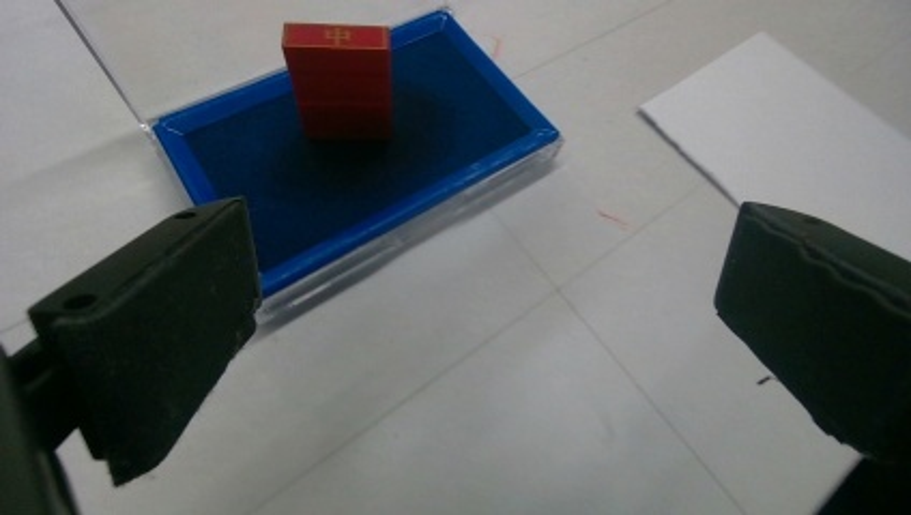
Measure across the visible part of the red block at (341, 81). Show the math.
Real size ≈ 3.2 cm
Endpoints: (293, 81), (389, 81)
Size in the image = 389 - 293 = 96 px
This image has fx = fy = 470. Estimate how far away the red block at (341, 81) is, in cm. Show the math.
Distance from the camera = focal length · real size / size in the image = 470 · 3.2 / 96 = 15.7 cm
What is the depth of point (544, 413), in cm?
15.6
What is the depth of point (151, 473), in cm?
13.7
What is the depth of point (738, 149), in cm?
21.4
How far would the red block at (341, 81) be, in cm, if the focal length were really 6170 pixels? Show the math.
Distance from the camera = focal length · real size / size in the image = 6170 · 3.2 / 96 = 205.7 cm
